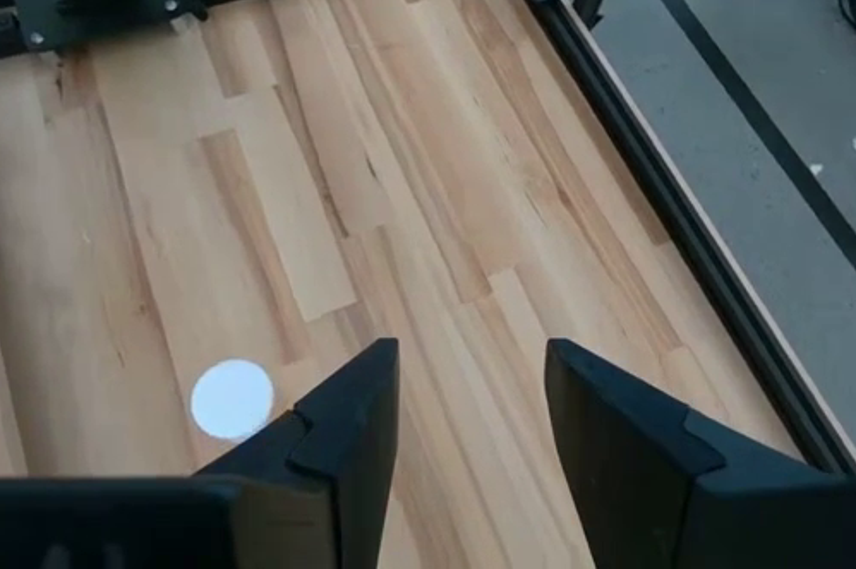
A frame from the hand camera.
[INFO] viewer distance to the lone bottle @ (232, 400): 309 mm
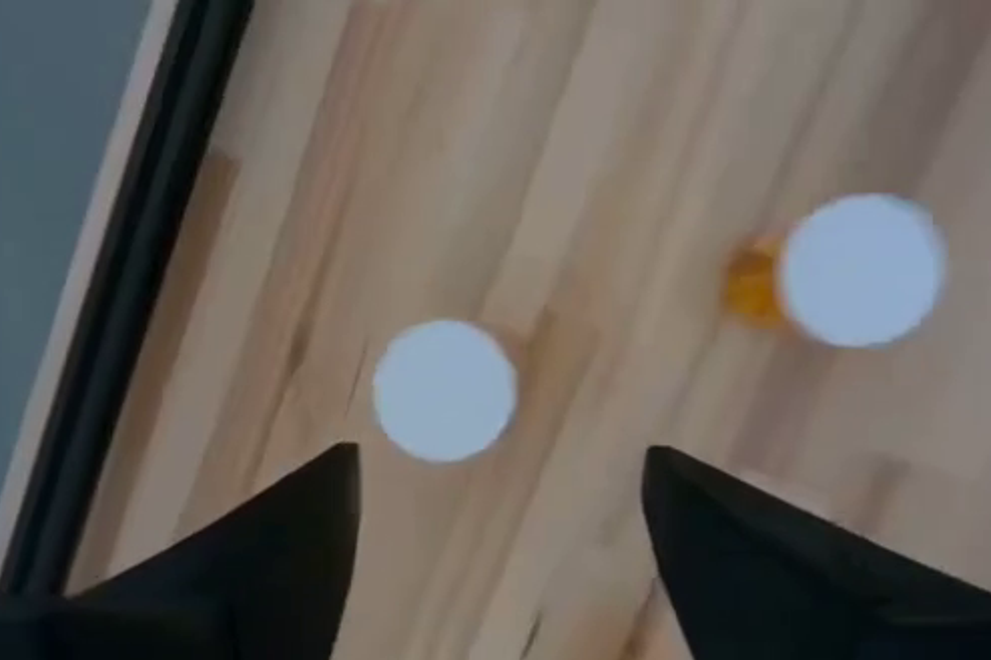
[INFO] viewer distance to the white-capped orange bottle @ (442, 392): 203 mm
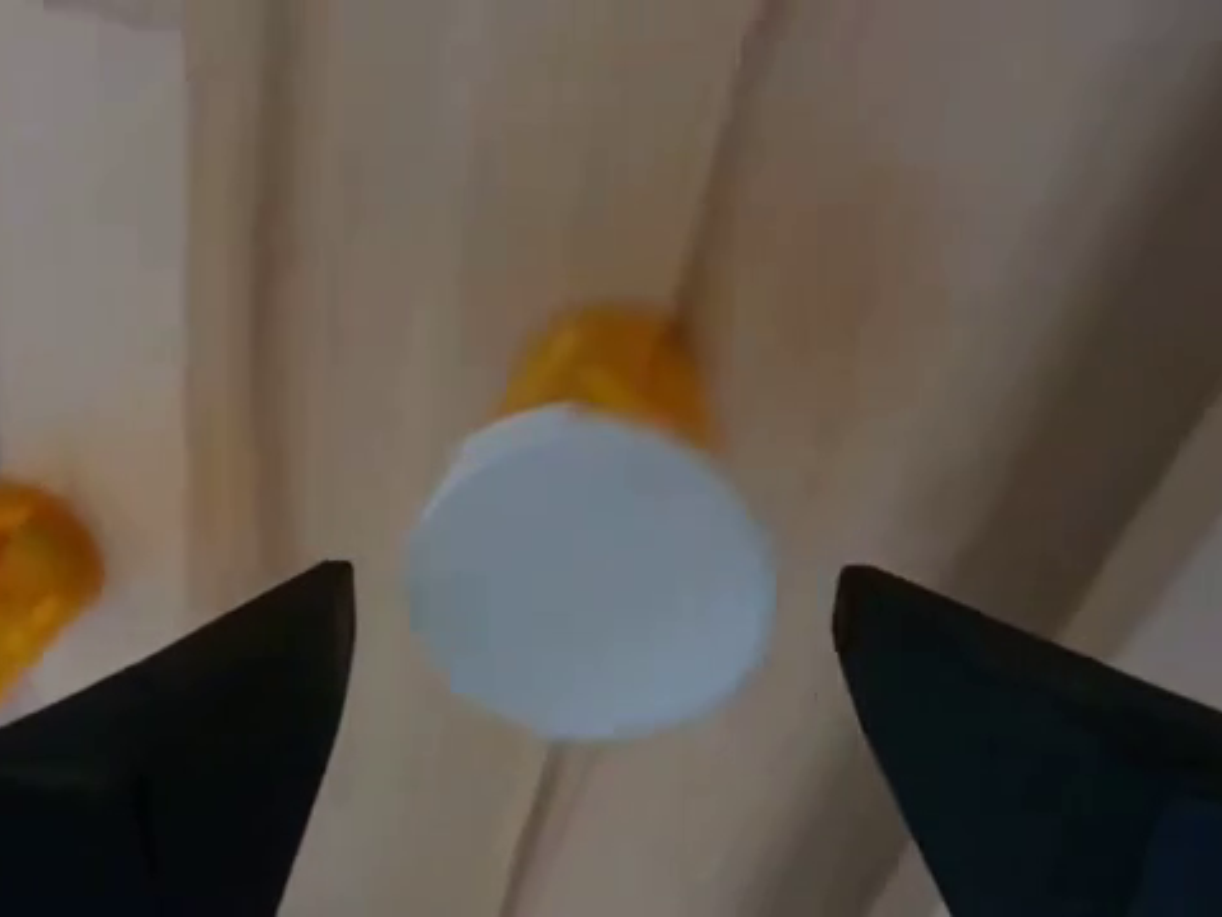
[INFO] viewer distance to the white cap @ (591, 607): 101 mm
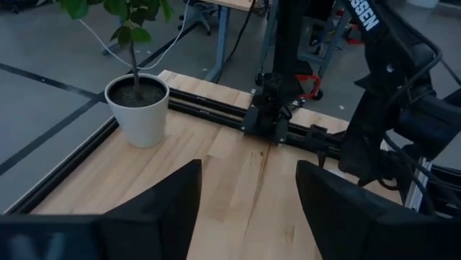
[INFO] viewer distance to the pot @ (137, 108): 464 mm
